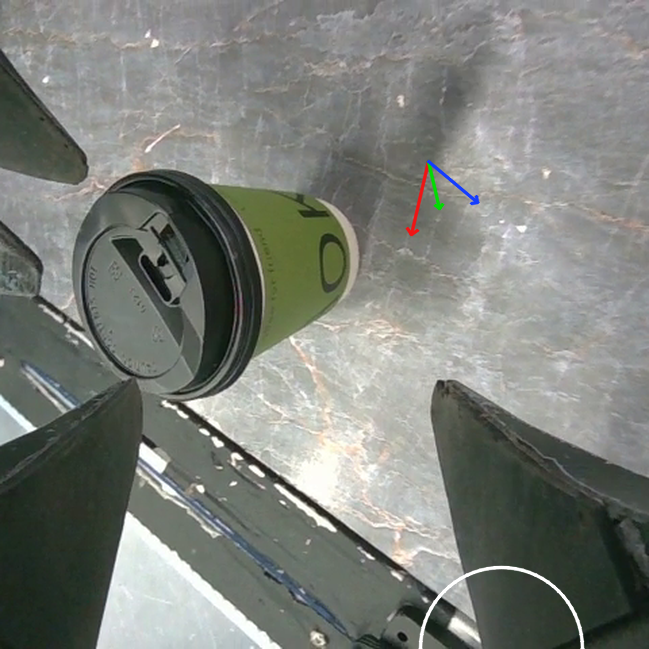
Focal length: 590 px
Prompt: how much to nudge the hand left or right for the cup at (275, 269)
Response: Left by 0.5 cm.

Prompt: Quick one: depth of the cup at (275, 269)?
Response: 21.6 cm.

